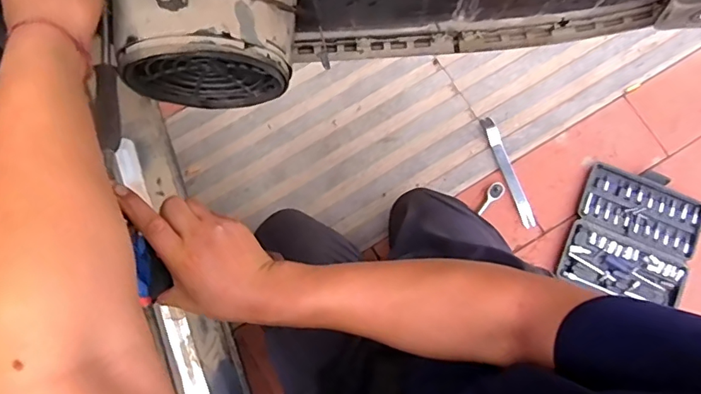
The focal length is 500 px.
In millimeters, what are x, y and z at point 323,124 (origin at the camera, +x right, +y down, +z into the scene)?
(-55, -147, 1001)

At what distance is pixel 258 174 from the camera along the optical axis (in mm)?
1005

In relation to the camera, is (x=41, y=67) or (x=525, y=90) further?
(x=525, y=90)

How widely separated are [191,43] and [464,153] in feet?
2.266

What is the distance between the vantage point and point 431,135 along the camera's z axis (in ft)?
3.371

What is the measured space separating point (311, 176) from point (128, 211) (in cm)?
58.1

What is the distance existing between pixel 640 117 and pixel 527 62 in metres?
0.262

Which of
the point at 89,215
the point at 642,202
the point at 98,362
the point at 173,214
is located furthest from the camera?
the point at 642,202

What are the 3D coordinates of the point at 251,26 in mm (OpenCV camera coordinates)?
(-87, -150, 436)

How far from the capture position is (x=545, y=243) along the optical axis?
3.222ft

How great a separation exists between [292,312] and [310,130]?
1.961 ft

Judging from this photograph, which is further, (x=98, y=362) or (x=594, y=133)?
(x=594, y=133)

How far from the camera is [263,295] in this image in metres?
0.448

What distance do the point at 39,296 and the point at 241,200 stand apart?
0.771m

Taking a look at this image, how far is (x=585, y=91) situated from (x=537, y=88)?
0.110 meters

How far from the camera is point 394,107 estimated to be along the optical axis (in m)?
1.028

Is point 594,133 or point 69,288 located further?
point 594,133

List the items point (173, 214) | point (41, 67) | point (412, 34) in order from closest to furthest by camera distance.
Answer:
1. point (41, 67)
2. point (173, 214)
3. point (412, 34)

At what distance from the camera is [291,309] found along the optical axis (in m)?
0.446

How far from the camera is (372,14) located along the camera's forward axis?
578 millimetres

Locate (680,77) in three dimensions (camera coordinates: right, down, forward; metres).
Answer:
(0.698, -0.252, 1.043)

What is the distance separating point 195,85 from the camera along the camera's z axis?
531mm

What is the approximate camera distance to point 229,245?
0.451 metres
